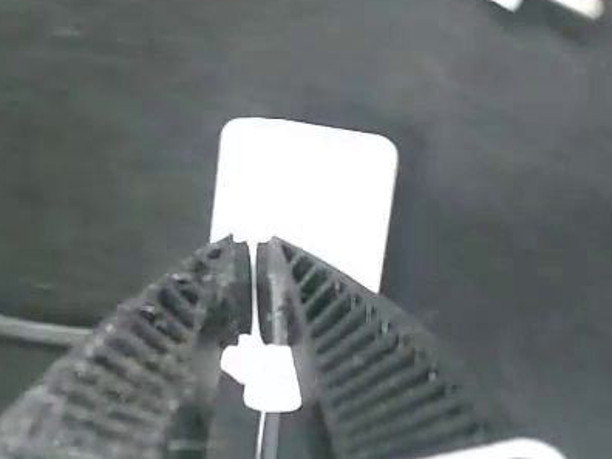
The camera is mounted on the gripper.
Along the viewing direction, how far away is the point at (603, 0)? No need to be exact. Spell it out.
Fifteen centimetres.
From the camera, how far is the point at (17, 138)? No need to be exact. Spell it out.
Fifteen centimetres.
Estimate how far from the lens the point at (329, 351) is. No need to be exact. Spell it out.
Ten centimetres.
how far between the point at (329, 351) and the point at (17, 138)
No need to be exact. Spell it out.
Nine centimetres.
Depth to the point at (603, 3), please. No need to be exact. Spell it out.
Fifteen centimetres.
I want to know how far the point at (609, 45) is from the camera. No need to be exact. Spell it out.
Fifteen centimetres.
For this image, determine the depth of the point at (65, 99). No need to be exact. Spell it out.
Fifteen centimetres.
